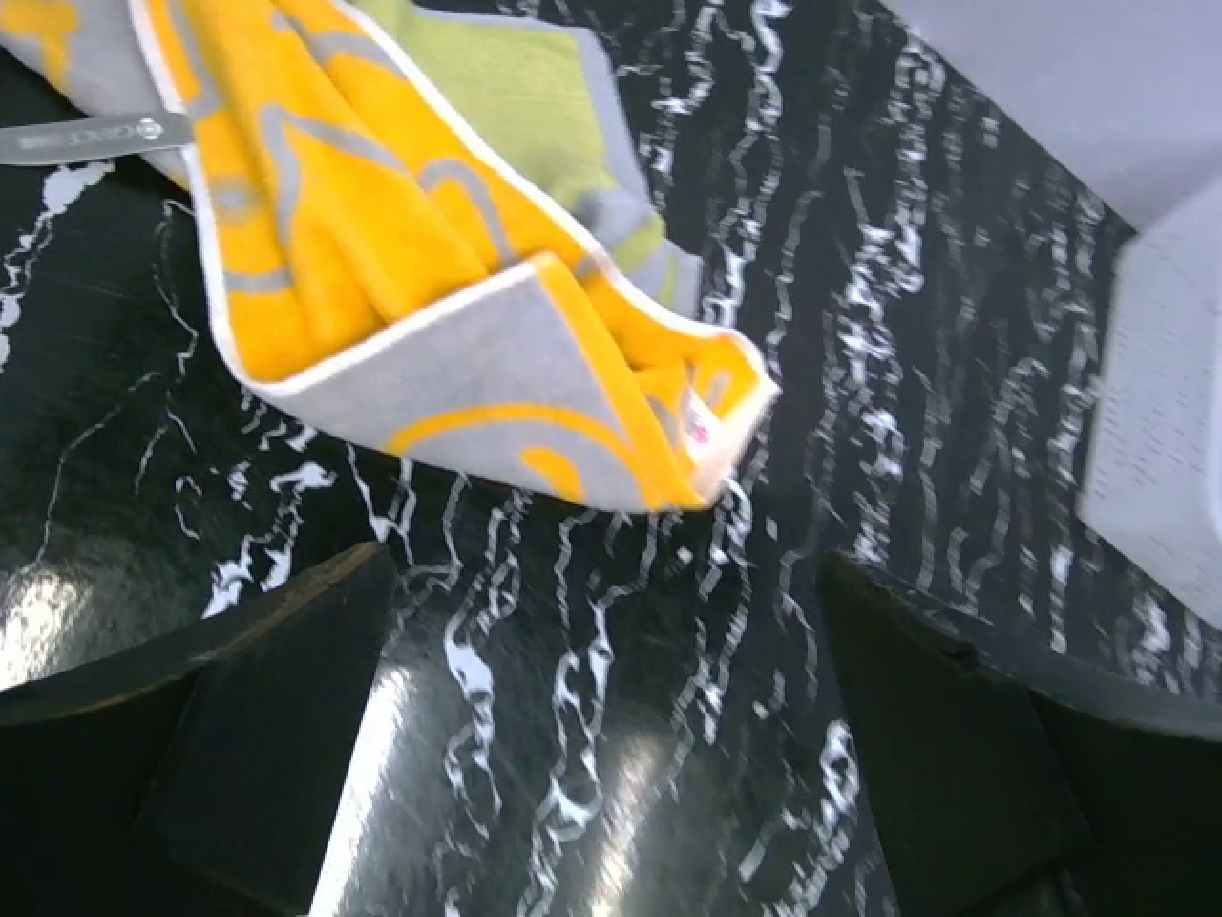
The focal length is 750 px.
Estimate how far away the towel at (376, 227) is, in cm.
29.8
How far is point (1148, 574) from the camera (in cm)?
56.2
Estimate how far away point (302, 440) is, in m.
0.298
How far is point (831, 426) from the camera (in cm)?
44.0
